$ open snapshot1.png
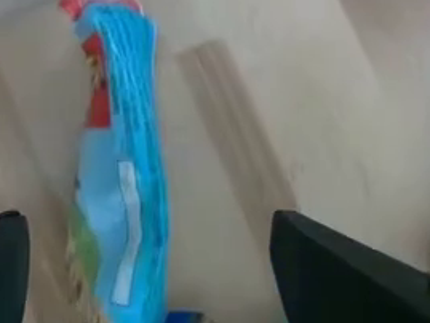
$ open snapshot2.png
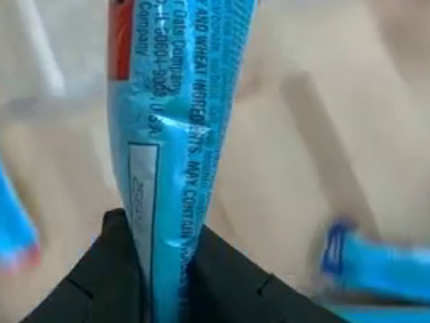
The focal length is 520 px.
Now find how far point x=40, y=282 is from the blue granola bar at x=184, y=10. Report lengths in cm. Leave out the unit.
26.7

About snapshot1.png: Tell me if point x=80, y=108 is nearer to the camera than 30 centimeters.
yes

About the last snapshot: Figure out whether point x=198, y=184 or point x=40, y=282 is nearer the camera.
point x=198, y=184

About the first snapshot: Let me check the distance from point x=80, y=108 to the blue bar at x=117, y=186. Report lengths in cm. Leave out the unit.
3.8

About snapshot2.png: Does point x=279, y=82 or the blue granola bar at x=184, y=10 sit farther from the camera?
point x=279, y=82

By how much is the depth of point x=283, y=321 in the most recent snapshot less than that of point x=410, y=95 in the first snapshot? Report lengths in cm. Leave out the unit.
13.2

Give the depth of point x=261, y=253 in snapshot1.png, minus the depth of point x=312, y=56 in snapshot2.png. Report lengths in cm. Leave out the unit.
-12.5

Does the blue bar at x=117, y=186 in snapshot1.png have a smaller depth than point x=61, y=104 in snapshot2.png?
yes

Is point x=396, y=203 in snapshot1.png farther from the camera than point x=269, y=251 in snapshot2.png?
no

